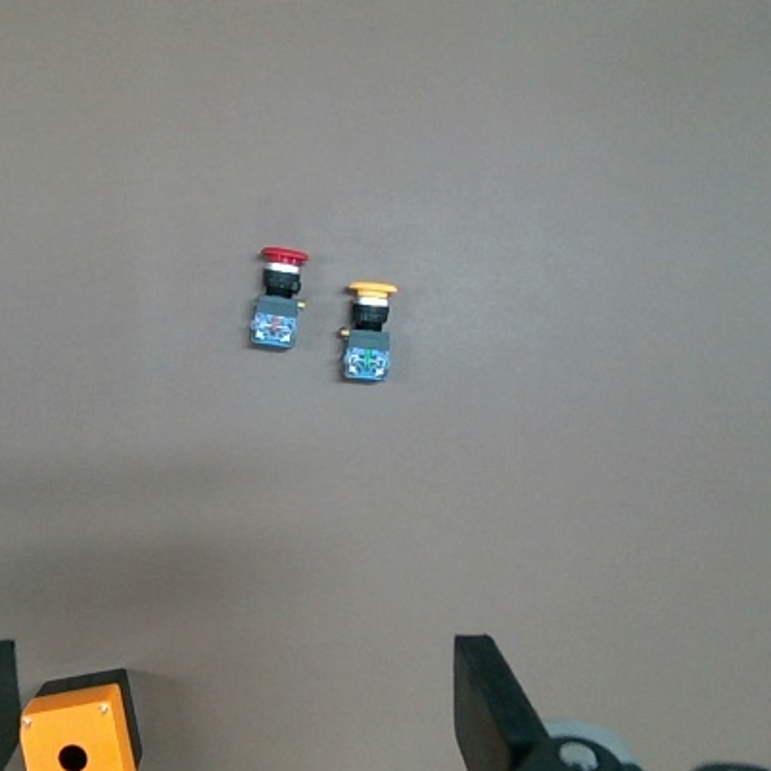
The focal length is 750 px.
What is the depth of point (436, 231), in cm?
60.7
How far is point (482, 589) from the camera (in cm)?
61.4
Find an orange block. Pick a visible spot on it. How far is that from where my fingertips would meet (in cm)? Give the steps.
Where the fingertips would meet: pixel (235, 651), depth ≈ 16.4 cm
Orange block: pixel (77, 727), depth ≈ 55.1 cm
Ahead = object depth − fingertip depth = 55.1 − 16.4 = 38.7 cm
Right of the fingertips ≈ -14.4 cm
Down from the fingertips ≈ 20.0 cm
Straight-line distance = √(ahead² + right² + down²) = √(38.7² + (-14.4)² + 20.0²) = 45.9 cm
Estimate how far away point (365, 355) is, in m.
0.582
